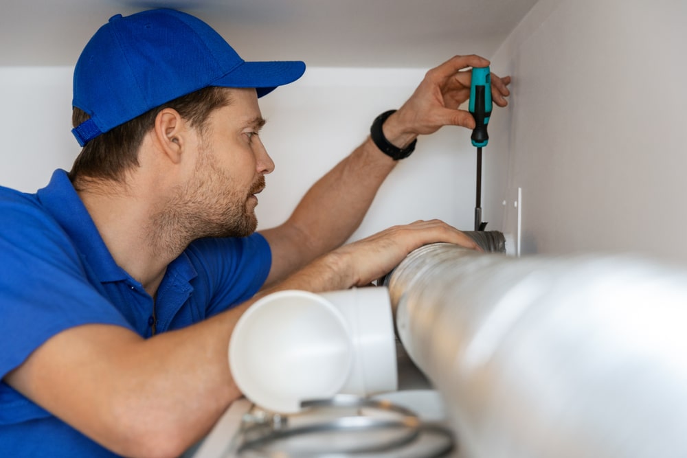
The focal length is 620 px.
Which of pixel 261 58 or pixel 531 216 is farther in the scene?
pixel 261 58

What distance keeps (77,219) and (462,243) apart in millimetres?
620

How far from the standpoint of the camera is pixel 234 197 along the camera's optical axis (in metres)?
1.14

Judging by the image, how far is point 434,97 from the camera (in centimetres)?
130

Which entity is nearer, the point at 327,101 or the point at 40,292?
the point at 40,292

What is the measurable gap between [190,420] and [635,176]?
2.00ft

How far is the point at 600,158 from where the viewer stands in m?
0.86

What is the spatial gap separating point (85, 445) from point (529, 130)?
0.92 meters

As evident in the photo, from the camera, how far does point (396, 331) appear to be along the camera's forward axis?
828mm

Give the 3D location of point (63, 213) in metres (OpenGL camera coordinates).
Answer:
(-0.45, 0.02, -0.99)

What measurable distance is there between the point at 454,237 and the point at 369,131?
60 cm

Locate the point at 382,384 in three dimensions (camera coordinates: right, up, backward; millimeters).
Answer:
(42, -168, -668)

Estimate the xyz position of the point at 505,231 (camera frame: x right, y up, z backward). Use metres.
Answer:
(0.34, -0.01, -1.31)

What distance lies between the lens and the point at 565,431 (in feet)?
1.10

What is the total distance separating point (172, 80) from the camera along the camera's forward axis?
105cm

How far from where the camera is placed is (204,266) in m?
1.32

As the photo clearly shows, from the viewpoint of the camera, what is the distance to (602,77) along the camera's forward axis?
852mm

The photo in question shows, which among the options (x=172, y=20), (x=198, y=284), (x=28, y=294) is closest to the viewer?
(x=28, y=294)

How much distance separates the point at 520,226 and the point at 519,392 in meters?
0.89

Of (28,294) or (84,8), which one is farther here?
(84,8)

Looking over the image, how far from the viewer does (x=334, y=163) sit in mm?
1520

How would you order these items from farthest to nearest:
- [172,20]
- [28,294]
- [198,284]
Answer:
1. [198,284]
2. [172,20]
3. [28,294]

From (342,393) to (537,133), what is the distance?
68 cm
